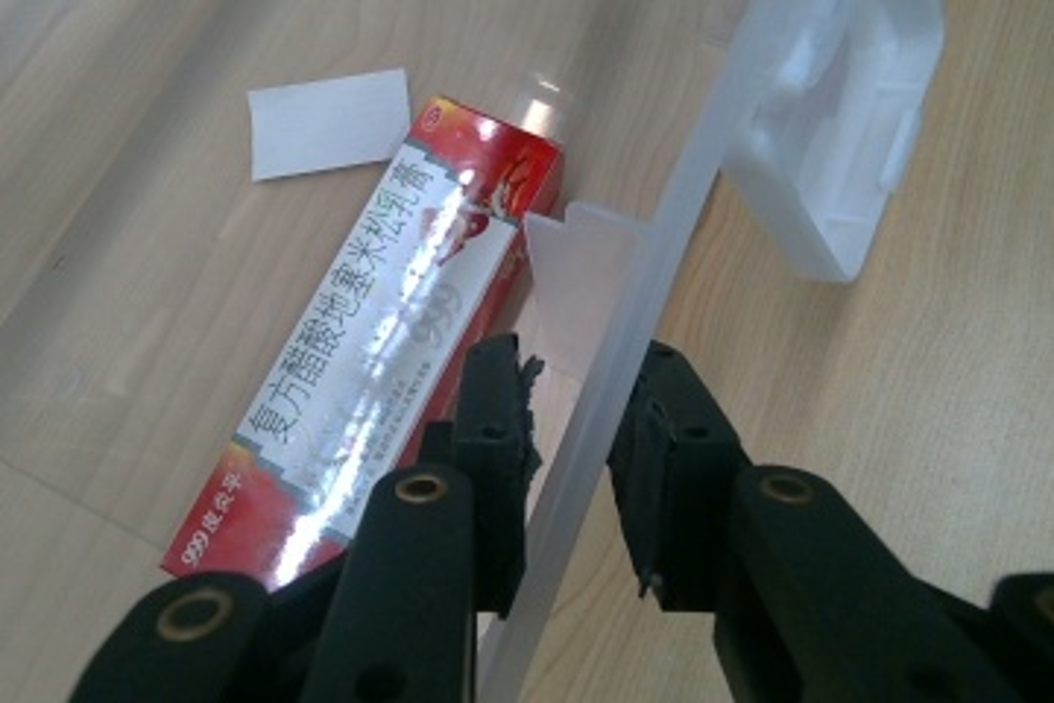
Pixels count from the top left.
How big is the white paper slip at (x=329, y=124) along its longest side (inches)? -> Roughly 2.1in at its longest.
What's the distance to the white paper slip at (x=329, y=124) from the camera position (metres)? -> It's about 0.206m away.
